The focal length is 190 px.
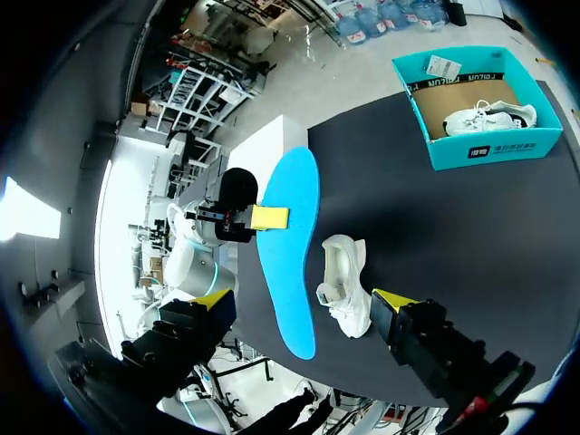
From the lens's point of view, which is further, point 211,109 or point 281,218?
point 211,109

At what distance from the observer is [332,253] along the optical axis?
0.492 m

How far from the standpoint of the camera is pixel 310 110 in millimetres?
1822

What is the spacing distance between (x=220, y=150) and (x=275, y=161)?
11.231 ft

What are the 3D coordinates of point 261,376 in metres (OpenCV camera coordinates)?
(-0.569, 2.071, 1.910)

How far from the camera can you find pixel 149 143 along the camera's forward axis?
320.7cm

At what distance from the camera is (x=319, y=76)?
179.8 centimetres

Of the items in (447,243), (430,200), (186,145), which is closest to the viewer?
(447,243)

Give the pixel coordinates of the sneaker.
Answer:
[344, 286]

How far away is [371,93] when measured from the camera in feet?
4.418

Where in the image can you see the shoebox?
[477,149]

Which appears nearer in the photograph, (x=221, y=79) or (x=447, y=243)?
(x=447, y=243)

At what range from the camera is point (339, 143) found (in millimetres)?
598

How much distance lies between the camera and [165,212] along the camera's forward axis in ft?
10.637

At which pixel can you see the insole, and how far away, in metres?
[287,264], 0.195 metres

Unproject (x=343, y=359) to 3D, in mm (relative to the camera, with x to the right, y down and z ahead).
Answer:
(128, 434, 485)

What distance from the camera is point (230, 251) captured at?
994mm

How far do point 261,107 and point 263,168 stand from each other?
2586mm

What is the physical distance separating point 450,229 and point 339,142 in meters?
0.442

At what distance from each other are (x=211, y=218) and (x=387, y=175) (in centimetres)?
45.2
